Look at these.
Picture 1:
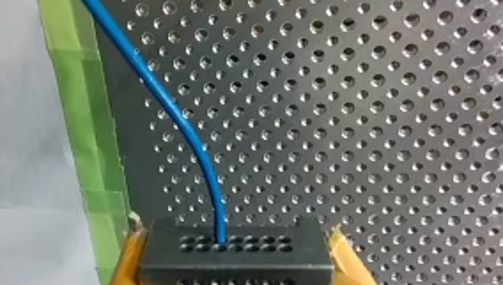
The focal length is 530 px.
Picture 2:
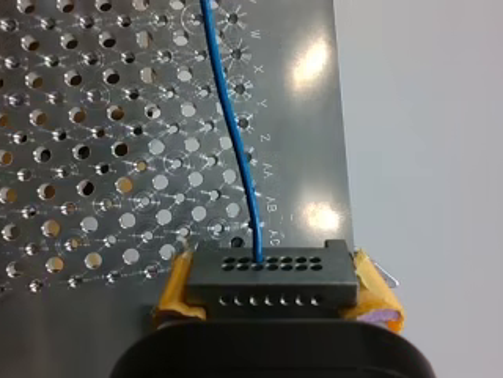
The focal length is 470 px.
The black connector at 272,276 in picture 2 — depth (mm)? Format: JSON {"estimate_mm": 120}
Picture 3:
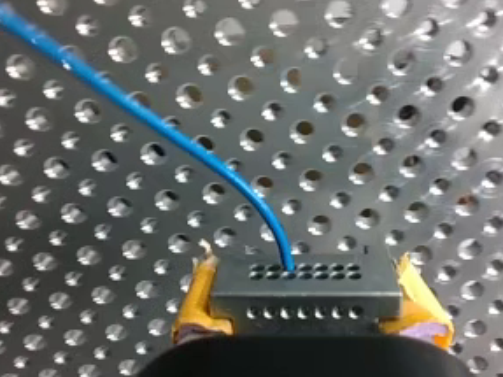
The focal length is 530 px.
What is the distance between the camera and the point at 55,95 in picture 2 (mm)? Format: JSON {"estimate_mm": 262}
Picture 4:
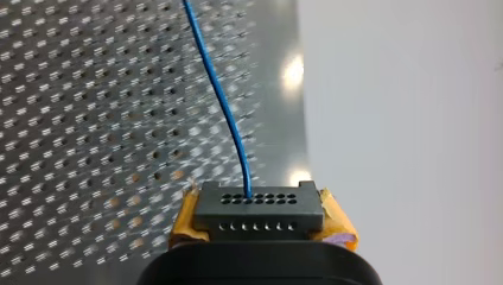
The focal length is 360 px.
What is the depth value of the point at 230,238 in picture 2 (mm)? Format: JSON {"estimate_mm": 275}
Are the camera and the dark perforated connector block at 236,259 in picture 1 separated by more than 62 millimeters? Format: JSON {"estimate": true}
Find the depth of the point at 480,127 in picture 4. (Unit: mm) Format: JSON {"estimate_mm": 394}
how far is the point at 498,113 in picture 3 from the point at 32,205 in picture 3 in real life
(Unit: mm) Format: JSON {"estimate_mm": 190}
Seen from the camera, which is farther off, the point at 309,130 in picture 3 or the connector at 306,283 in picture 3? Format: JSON {"estimate": "point at 309,130 in picture 3"}
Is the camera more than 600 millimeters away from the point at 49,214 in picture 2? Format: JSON {"estimate": false}
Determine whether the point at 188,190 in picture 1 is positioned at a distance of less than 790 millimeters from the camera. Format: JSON {"estimate": true}
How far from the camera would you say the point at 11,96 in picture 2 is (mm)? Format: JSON {"estimate_mm": 259}
